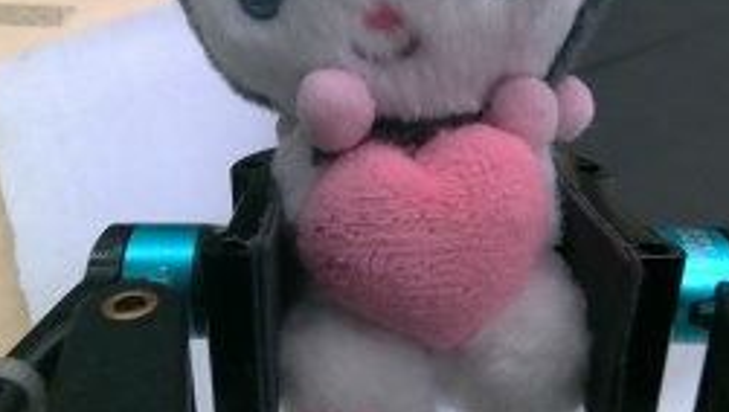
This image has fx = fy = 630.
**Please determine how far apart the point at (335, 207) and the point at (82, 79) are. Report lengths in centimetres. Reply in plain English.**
Between the point at (335, 207) and the point at (82, 79), the distance is 24cm.

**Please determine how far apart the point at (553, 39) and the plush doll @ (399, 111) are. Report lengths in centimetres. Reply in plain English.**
Between the point at (553, 39) and the plush doll @ (399, 111), the distance is 2cm.

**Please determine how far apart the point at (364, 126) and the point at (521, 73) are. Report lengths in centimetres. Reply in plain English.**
Between the point at (364, 126) and the point at (521, 73), the distance is 2cm.

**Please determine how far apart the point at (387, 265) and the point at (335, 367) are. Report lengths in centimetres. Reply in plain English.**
Between the point at (387, 265) and the point at (335, 367), the distance is 2cm.

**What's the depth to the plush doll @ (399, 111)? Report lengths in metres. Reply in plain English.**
In this image, the depth of the plush doll @ (399, 111) is roughly 0.07m.

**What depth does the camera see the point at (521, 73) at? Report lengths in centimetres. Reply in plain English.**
In camera coordinates, the point at (521, 73) has a depth of 7cm.

